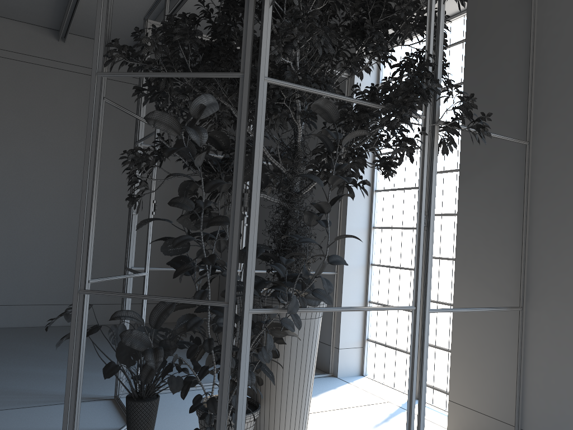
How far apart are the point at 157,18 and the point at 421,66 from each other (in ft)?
15.8

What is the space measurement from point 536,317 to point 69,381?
113 inches

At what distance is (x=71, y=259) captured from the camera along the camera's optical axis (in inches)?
290

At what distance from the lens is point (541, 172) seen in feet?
11.0

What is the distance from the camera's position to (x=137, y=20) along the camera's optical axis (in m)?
6.77

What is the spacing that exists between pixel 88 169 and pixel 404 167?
363cm

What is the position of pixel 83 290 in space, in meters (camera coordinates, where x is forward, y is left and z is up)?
(2.46, 1.01, -0.38)

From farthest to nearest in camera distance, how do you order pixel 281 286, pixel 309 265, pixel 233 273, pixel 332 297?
pixel 332 297, pixel 309 265, pixel 281 286, pixel 233 273

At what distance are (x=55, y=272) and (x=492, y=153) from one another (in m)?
6.19

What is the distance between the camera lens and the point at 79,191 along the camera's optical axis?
24.4 feet

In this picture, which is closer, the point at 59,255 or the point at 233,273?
the point at 233,273

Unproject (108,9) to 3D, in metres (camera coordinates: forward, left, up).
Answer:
(2.99, 1.07, 1.24)

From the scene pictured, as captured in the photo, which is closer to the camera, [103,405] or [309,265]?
[309,265]

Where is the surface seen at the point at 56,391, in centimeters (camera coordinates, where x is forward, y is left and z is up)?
(442, 205, -157)

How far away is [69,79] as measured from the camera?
7367mm

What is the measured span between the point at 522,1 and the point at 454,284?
7.01 ft

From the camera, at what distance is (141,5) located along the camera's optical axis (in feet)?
20.7

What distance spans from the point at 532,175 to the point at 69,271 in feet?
21.0

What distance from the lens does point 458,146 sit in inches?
185

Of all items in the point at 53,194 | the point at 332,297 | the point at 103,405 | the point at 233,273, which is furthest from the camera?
the point at 53,194

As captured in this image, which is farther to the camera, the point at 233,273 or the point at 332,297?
the point at 332,297

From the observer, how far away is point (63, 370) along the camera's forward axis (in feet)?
16.7

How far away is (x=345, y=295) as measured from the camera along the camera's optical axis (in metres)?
5.51
